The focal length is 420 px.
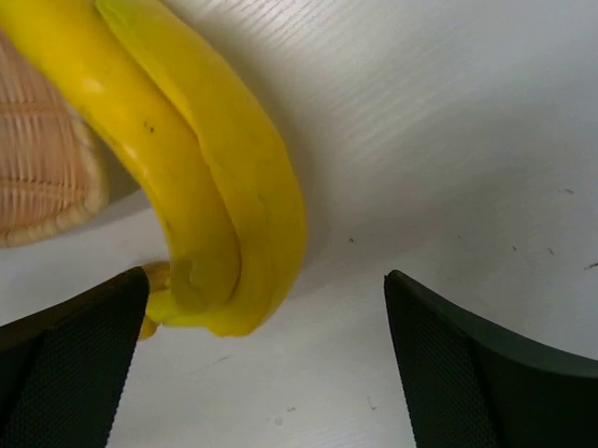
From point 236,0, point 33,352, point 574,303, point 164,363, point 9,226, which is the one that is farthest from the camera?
point 164,363

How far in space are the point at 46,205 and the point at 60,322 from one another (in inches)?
5.30

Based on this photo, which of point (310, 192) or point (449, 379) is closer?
point (449, 379)

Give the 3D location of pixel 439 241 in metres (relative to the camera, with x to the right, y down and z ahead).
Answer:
(0.064, 0.008, 0.195)

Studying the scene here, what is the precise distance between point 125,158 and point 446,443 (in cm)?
11.7

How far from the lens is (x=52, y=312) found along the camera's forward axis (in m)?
0.101

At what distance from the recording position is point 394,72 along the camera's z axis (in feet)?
0.557

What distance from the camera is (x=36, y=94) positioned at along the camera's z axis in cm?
19.2

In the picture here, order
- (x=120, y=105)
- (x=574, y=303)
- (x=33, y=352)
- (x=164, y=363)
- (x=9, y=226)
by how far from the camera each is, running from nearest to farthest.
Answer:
(x=33, y=352) → (x=120, y=105) → (x=574, y=303) → (x=9, y=226) → (x=164, y=363)

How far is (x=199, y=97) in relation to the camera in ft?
0.422

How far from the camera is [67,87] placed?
0.126 metres

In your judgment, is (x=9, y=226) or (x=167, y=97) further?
(x=9, y=226)

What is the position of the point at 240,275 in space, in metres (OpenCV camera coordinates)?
(-0.022, 0.020, 0.158)

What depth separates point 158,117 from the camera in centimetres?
12.7

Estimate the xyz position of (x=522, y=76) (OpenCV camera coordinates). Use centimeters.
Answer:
(8.4, -5.6, 16.2)

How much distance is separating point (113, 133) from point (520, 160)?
15.4 cm

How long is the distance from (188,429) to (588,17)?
0.310m

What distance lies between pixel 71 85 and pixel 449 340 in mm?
126

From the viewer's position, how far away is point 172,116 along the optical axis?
0.420ft

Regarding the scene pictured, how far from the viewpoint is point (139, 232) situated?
0.227 metres

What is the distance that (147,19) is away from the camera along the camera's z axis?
0.129m

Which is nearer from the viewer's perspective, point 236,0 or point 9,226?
point 236,0

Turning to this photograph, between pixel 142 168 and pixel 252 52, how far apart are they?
3.10 inches
